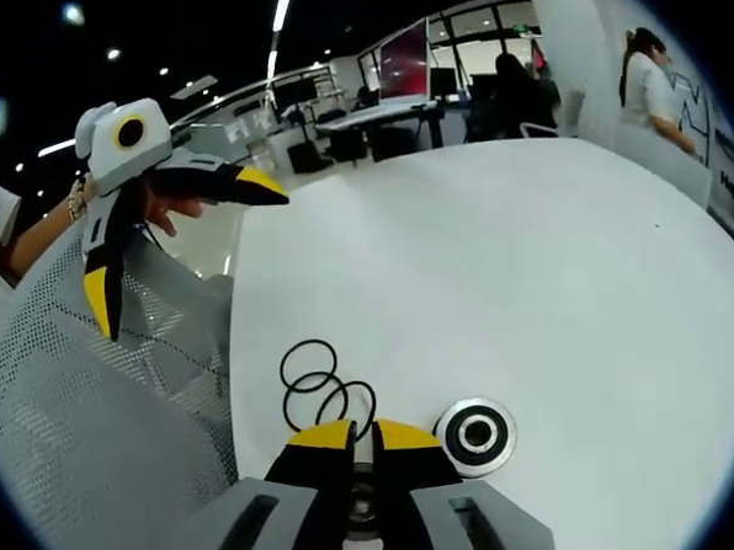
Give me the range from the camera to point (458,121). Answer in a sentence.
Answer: Measured from the camera, point (458,121) is 166.6 centimetres away.
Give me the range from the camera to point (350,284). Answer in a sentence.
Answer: Measured from the camera, point (350,284) is 23.0 centimetres away.
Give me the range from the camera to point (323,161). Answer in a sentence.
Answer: Measured from the camera, point (323,161) is 346.1 centimetres away.
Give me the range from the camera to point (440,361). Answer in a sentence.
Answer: Measured from the camera, point (440,361) is 15.4 centimetres away.
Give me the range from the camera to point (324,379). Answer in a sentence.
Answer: Measured from the camera, point (324,379) is 15.9 centimetres away.
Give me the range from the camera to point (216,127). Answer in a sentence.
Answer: Measured from the camera, point (216,127) is 394.7 centimetres away.
